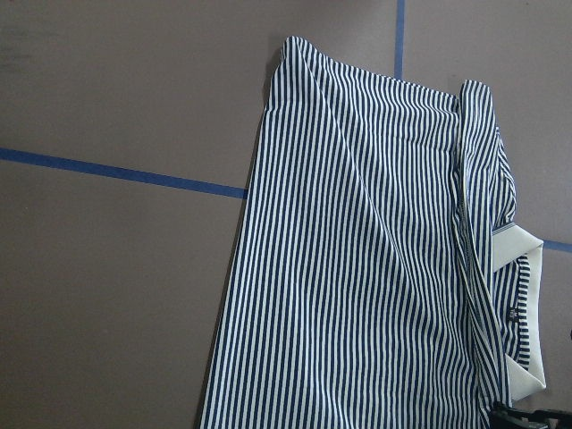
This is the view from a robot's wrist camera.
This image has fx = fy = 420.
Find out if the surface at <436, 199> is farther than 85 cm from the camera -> no
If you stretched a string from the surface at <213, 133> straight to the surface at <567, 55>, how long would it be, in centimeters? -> 48.8
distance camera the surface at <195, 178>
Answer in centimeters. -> 39.3
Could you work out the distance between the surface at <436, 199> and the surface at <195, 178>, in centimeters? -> 25.7
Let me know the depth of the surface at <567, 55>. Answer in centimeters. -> 55.1
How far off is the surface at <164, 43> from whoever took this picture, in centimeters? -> 40.9
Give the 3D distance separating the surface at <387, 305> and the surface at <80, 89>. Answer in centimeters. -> 35.6
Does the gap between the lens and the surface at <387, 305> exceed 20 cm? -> yes
